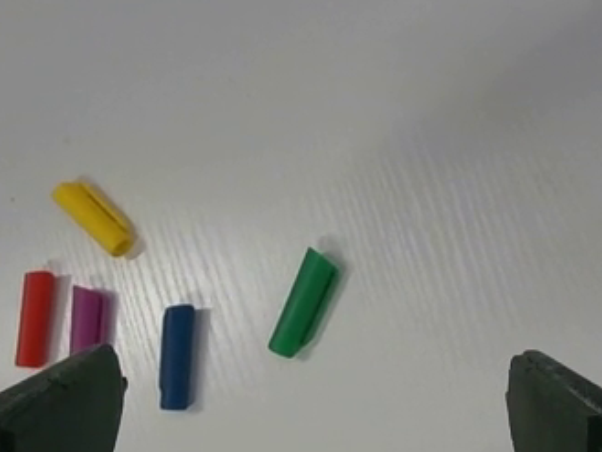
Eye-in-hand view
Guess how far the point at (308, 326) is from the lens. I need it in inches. approximately 10.7 inches
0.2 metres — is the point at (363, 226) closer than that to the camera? no
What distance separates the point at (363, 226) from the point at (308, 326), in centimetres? approximately 4.4 centimetres
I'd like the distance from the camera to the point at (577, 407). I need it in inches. approximately 4.3 inches
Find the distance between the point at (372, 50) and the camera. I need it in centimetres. approximately 28.9 centimetres
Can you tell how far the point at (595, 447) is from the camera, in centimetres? approximately 10.0 centimetres
